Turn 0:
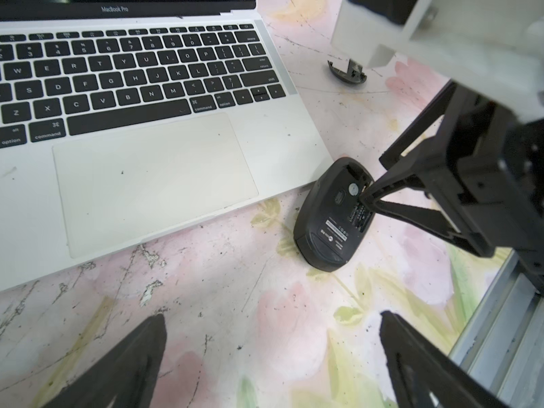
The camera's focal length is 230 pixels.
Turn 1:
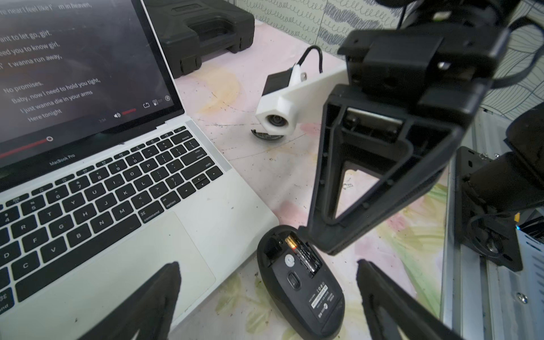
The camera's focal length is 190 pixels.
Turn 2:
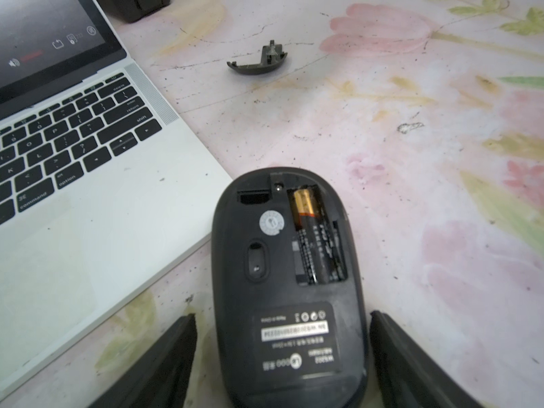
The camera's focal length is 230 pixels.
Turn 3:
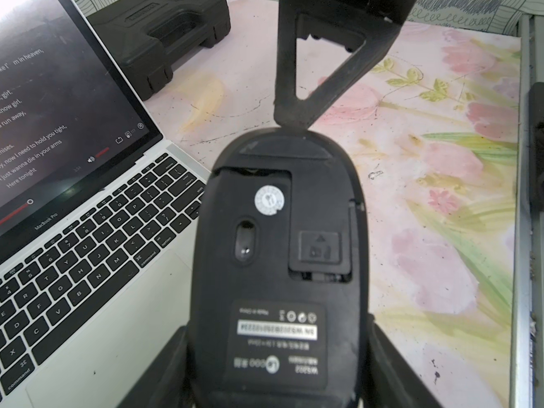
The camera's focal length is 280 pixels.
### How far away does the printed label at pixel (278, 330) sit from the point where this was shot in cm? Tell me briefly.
The printed label at pixel (278, 330) sits about 8.2 cm away.

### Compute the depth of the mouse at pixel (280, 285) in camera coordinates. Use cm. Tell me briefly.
About 8.6 cm.

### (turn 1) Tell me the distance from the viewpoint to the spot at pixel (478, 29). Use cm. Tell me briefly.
7.2 cm or so.

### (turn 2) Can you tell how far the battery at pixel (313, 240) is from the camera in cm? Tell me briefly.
9.4 cm, roughly.

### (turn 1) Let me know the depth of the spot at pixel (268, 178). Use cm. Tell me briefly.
It's about 26.1 cm away.

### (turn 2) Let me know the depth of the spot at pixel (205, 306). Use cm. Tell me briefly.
Close to 11.4 cm.

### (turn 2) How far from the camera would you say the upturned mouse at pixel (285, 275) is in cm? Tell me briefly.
8.9 cm.

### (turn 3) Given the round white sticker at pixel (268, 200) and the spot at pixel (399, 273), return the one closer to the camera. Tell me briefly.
The round white sticker at pixel (268, 200).

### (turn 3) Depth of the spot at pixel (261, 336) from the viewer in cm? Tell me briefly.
Close to 8.2 cm.

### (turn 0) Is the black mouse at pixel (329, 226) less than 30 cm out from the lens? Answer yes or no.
Yes.

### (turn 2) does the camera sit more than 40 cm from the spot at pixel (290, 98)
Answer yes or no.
No.

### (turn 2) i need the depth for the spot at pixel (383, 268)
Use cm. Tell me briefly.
About 11.0 cm from the camera.

